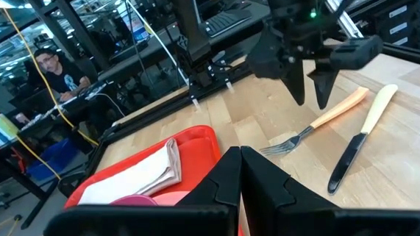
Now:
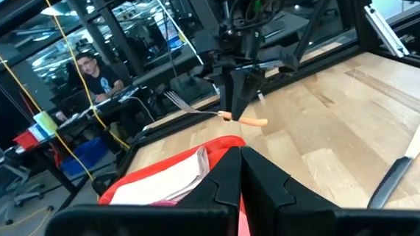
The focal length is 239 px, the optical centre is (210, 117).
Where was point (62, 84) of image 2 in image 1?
[21, 84]
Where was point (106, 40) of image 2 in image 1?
[68, 35]
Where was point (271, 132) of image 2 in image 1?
[239, 119]
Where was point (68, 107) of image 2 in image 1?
[30, 108]
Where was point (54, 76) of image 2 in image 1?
[11, 76]
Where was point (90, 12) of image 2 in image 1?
[46, 4]
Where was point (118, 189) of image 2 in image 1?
[86, 189]
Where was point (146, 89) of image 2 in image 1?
[112, 84]
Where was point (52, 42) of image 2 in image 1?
[5, 38]
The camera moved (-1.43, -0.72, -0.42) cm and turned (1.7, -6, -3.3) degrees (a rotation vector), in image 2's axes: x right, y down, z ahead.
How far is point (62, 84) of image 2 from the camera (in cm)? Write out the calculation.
Same point in image 1: (21, 84)
Lens distortion: small
With the camera's turn undone = (21, 84) rotated by (-1.7, 6, 3.3) degrees = (61, 84)
Parallax in x = 61 − 62 = -1 px, too small to triangulate
Estimated depth ≈ 329.1 cm
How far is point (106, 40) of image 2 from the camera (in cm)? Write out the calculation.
Same point in image 1: (68, 35)
Lens distortion: small
With the camera's turn undone = (68, 35) rotated by (-1.7, 6, 3.3) degrees = (105, 40)
Parallax in x = 105 − 106 = -1 px, too small to triangulate
Estimated depth ≈ 316.9 cm
